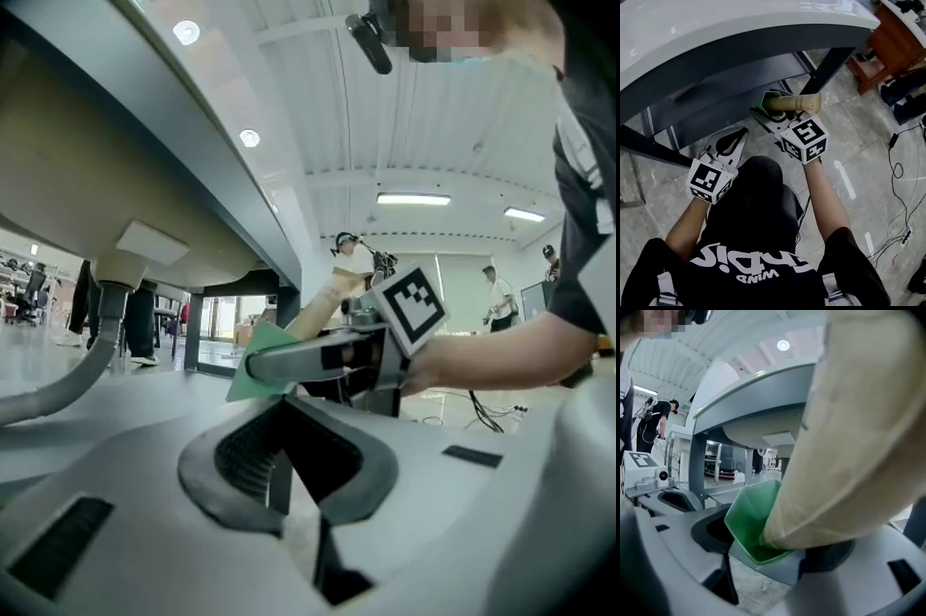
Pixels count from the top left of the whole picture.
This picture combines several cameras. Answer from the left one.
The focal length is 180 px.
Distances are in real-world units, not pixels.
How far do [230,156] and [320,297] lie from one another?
0.649 ft

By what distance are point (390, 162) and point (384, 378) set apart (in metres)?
3.070

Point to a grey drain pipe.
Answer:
(53,384)

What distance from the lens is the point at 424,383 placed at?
0.565 ft

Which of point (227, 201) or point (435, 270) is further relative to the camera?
point (435, 270)

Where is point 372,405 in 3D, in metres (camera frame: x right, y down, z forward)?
(0.066, 0.097, 0.166)

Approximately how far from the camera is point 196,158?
10.9 cm

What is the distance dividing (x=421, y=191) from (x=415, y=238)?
1674mm

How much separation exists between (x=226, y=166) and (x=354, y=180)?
2784 mm

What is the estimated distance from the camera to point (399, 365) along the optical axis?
14.5cm

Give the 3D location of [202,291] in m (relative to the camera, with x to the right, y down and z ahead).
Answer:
(-0.350, -0.055, 0.542)

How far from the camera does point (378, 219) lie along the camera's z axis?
3.377 m

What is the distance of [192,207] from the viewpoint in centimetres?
15.8

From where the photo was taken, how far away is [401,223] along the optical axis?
11.553ft

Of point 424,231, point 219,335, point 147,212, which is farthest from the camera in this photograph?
point 219,335

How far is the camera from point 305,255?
13.715 feet

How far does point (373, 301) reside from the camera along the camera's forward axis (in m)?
0.156

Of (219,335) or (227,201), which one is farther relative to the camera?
(219,335)
